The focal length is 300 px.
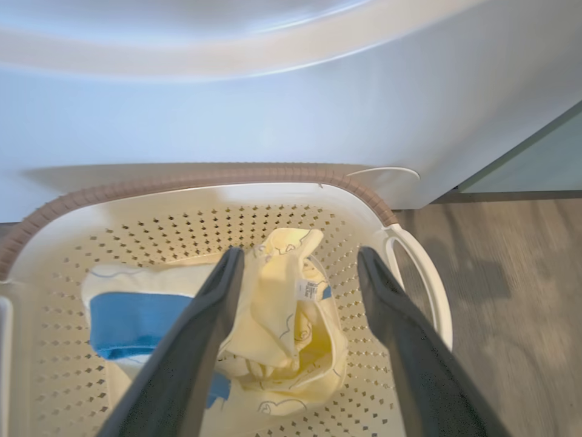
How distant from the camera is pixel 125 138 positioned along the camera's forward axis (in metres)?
0.20

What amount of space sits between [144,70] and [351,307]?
0.26 metres

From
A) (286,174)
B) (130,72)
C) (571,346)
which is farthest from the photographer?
(571,346)

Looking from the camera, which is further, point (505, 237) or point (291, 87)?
point (505, 237)

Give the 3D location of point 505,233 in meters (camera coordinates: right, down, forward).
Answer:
(0.348, 0.026, 0.463)

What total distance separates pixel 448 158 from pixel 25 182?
14.61 inches

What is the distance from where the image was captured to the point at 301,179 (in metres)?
0.26

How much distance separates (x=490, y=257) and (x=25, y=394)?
55.3 cm

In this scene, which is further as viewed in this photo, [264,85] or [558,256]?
[558,256]

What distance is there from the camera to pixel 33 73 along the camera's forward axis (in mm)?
147

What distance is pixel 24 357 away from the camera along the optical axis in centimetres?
21.9

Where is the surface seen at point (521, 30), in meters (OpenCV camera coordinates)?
(0.116, -0.095, 0.138)

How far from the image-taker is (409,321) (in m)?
0.07

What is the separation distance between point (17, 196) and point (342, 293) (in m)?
0.33

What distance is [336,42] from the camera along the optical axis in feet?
0.49

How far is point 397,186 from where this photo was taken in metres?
0.33

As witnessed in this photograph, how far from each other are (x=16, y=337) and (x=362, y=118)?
294 millimetres

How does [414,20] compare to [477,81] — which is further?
[477,81]

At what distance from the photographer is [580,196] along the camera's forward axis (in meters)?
0.53

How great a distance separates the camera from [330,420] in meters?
0.27

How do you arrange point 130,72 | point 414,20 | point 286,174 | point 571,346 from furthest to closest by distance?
1. point 571,346
2. point 286,174
3. point 130,72
4. point 414,20

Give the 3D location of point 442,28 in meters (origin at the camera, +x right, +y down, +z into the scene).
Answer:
(0.073, -0.092, 0.136)

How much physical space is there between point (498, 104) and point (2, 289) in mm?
371
